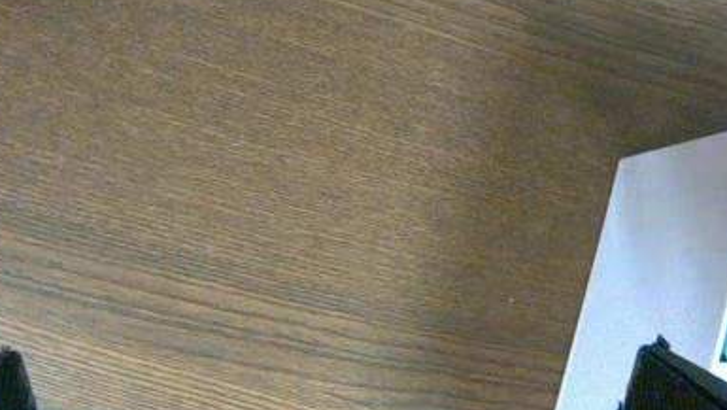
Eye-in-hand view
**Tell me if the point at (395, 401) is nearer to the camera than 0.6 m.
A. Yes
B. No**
A

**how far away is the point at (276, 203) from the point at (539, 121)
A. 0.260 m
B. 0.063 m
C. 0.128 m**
C

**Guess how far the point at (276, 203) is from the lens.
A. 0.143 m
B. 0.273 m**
B

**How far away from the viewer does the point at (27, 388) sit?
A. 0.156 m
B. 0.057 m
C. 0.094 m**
C

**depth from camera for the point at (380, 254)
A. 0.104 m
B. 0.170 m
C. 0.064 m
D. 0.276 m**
D

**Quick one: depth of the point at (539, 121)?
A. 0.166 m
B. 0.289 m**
B

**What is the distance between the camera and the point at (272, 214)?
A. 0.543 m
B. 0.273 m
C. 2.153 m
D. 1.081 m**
B

